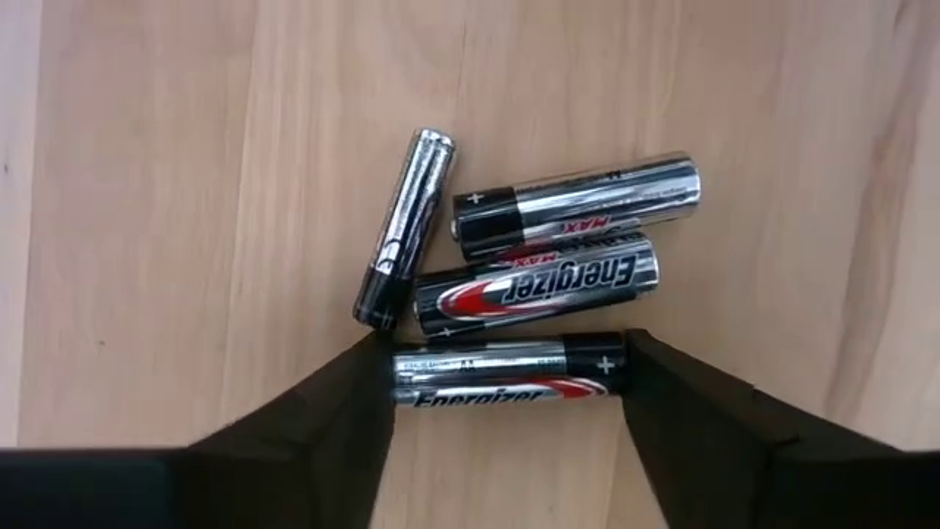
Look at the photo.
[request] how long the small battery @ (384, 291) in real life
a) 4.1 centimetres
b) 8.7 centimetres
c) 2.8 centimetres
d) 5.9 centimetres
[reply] a)
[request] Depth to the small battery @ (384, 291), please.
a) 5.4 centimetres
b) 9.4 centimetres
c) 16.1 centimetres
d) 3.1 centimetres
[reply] b)
